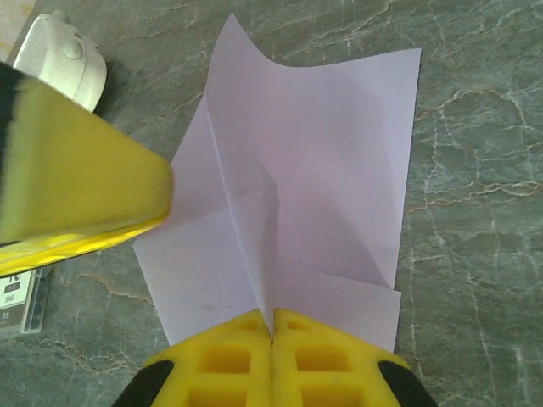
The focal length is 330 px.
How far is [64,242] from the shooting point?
82 millimetres

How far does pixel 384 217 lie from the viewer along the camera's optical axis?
11.9 cm

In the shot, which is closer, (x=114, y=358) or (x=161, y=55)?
(x=114, y=358)

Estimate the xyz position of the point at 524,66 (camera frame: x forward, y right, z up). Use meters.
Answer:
(0.110, 0.084, 0.045)

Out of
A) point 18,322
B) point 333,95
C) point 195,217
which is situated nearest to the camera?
point 333,95

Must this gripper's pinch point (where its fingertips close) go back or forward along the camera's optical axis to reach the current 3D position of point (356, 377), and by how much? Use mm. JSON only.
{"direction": "back", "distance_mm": 34}

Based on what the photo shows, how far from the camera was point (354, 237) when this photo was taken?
0.12m

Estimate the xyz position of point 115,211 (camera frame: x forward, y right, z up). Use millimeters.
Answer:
(81, -39, -3)

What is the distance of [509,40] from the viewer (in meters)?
0.12

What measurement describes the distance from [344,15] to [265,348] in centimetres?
15.4

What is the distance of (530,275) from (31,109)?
132 mm

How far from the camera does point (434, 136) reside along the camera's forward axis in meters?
0.12

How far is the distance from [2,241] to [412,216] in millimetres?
113

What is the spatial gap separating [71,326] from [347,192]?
0.18 meters

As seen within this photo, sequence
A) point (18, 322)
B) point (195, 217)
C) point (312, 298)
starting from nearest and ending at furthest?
point (312, 298)
point (195, 217)
point (18, 322)

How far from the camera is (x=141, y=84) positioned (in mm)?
241

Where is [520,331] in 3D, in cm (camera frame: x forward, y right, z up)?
(9.1, 6.8, -3.6)

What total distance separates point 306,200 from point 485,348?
76mm

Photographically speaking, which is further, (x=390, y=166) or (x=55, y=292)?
(x=55, y=292)

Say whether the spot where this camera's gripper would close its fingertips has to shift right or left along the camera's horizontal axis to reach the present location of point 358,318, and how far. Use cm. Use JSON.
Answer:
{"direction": "right", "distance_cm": 2.8}

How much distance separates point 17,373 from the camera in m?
0.21

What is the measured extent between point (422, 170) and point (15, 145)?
0.12 m

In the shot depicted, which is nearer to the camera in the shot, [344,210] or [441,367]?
[441,367]

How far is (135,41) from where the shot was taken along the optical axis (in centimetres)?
26.8

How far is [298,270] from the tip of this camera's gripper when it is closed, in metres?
0.04

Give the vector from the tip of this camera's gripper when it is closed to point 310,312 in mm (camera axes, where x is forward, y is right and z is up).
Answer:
(24, 12, -4)

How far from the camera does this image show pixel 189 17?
0.23 metres
